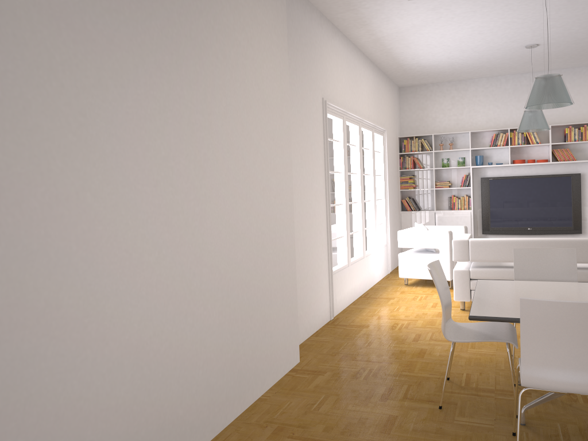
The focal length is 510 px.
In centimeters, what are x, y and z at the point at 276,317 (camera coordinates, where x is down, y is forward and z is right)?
(85, 400, -14)

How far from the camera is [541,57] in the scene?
8.25 m

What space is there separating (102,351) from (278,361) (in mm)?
1980

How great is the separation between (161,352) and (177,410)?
1.22 feet

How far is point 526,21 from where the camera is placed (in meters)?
6.38

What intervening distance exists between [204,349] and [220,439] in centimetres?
57

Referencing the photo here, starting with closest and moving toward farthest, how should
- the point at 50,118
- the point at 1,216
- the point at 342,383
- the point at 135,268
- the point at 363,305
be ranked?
the point at 1,216
the point at 50,118
the point at 135,268
the point at 342,383
the point at 363,305

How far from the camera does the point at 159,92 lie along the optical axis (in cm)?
268

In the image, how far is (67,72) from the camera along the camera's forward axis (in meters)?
2.11

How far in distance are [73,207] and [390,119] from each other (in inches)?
310

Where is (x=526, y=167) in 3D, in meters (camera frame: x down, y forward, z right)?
(-0.77, 9.37, 4.28)

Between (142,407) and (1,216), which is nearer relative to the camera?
(1,216)

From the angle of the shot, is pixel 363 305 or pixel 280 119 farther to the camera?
pixel 363 305

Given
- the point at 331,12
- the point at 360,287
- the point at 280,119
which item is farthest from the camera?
the point at 360,287

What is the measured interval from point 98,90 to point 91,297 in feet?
3.01

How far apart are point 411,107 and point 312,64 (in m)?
5.23

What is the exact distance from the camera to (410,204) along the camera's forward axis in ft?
32.8

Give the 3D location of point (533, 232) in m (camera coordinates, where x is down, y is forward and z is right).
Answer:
(0.41, 9.32, 4.38)

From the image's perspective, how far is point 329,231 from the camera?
5.80 metres

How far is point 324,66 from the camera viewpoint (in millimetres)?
5834

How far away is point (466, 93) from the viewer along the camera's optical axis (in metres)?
9.78

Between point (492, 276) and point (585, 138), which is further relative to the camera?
point (585, 138)

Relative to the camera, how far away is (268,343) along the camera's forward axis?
3850 millimetres
